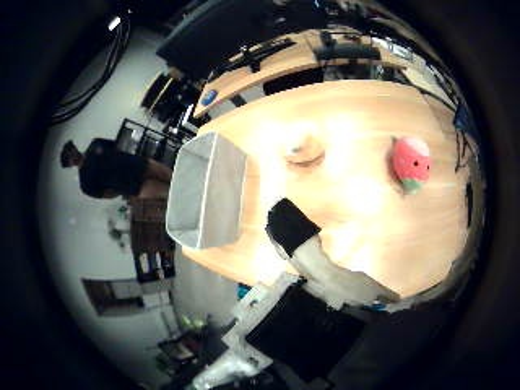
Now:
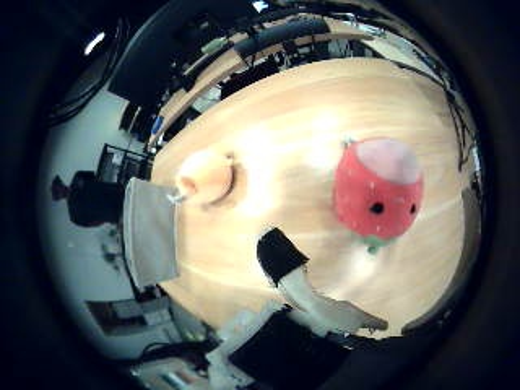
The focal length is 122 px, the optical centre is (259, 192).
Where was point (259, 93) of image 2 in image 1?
[333, 92]
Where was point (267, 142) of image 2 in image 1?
[347, 128]
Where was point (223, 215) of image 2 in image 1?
[313, 175]
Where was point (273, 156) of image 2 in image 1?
[354, 138]
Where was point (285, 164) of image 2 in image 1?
[362, 144]
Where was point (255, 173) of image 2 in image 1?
[341, 146]
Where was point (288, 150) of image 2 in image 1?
[363, 136]
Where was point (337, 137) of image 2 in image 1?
[388, 135]
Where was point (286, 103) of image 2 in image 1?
[357, 105]
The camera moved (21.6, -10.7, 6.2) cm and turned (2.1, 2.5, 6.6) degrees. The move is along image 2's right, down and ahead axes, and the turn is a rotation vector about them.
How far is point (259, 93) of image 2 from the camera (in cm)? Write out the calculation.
Same point in image 1: (333, 92)
Lens distortion: too large to triangulate
Depth by eye ≈ 28.5 cm
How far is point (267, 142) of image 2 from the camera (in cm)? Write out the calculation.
Same point in image 1: (347, 128)
Lens distortion: too large to triangulate
Depth by eye ≈ 24.9 cm
